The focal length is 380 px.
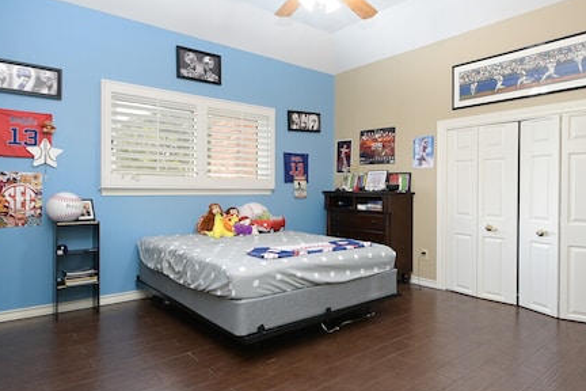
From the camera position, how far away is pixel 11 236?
384 centimetres

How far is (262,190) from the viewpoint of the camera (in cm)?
534

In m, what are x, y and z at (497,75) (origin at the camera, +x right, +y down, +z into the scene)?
(2.24, -1.32, 3.91)

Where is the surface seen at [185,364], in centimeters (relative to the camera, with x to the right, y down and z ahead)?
(-73, 118, 281)

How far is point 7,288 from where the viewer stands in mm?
3836

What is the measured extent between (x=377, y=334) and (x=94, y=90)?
370 cm

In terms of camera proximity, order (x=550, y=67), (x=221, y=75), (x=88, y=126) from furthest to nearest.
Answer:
(x=221, y=75) > (x=88, y=126) > (x=550, y=67)

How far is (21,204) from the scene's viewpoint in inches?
152

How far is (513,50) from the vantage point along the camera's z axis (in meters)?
3.76

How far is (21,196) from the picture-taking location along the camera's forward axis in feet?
12.7

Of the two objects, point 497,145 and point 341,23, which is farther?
point 341,23

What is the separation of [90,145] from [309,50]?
3073 millimetres

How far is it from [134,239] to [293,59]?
3168 mm

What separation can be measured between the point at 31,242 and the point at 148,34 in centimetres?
245

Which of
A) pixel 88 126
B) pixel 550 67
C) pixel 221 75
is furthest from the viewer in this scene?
pixel 221 75

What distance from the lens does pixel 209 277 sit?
299 cm

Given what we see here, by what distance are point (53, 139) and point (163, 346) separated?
2.32 m

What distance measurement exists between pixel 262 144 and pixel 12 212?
9.02 feet

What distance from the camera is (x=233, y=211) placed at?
4.86m

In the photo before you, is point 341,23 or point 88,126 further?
point 341,23

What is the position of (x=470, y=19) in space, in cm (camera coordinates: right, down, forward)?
(201, -199, 405)

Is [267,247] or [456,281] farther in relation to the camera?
[456,281]

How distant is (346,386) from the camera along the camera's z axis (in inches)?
94.0
